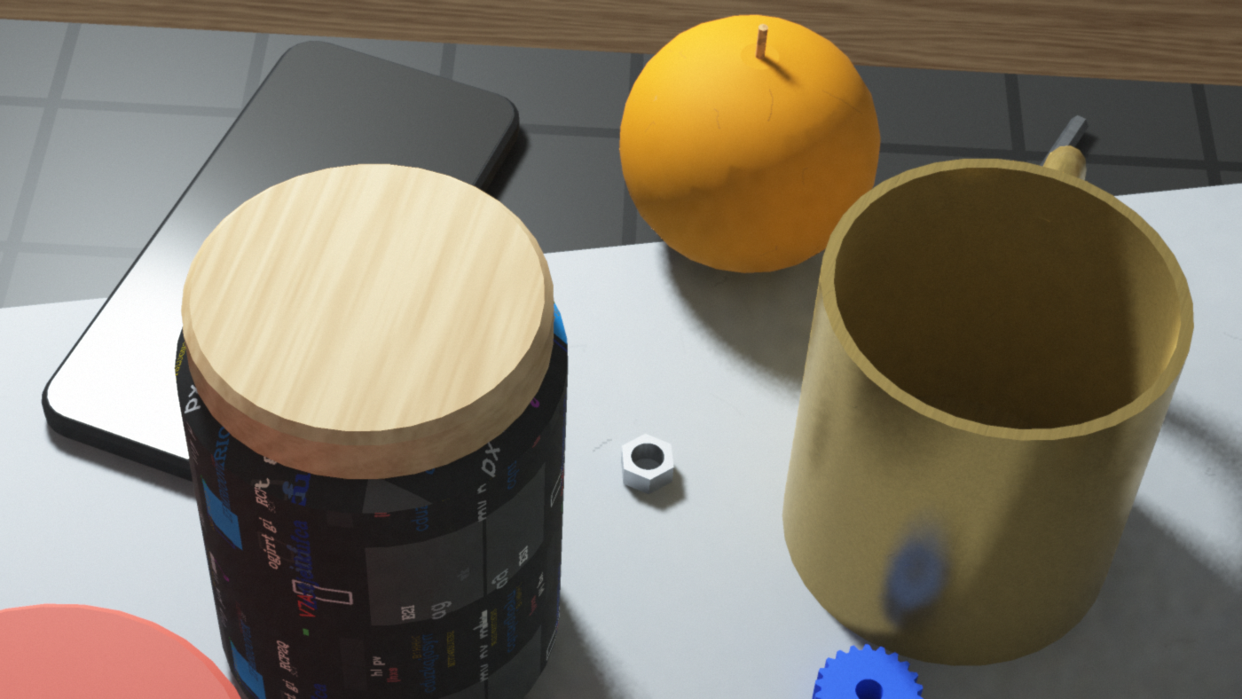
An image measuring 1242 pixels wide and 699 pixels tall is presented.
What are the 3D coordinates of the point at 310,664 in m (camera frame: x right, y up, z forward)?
(-0.069, -0.070, 0.499)

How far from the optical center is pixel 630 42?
1.943 m

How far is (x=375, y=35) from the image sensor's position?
76.22 inches

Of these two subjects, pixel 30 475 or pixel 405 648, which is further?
pixel 30 475

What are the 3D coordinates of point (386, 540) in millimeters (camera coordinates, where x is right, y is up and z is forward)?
(-48, -39, 458)

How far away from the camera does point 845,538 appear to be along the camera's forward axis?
21.18 inches

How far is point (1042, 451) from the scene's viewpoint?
1.600ft

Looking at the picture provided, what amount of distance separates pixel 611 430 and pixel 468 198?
0.133 metres

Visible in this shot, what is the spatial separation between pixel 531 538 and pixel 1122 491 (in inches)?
5.44

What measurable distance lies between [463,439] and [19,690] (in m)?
0.100

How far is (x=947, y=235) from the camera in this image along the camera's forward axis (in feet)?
1.817

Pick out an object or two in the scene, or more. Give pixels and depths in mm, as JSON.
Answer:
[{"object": "jar", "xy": [377, 438], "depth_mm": 438}]

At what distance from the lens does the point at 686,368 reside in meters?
0.612

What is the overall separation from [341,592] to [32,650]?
0.087 meters

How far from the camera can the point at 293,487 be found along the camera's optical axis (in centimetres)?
45.1

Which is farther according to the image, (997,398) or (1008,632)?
(997,398)

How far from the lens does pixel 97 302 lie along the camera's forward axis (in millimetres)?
618

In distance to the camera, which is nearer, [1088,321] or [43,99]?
[1088,321]
